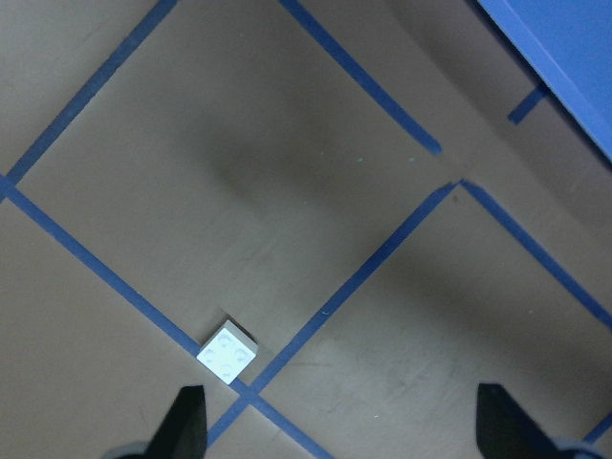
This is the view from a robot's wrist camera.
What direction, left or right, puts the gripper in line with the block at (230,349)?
left
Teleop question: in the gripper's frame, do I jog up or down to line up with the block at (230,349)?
down
